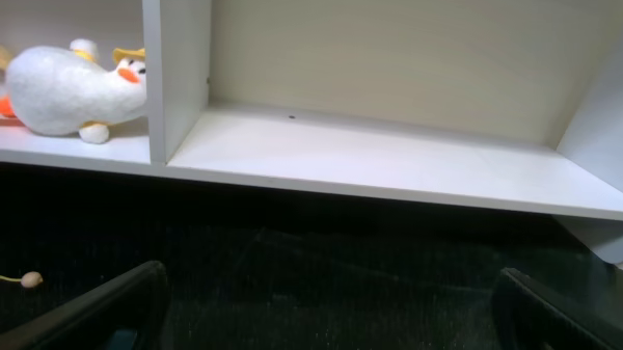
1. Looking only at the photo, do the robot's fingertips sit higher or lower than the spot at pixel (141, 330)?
Higher
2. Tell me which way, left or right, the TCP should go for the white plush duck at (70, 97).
Left
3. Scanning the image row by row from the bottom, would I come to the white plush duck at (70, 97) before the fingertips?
No
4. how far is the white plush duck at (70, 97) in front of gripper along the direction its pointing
7.6 in
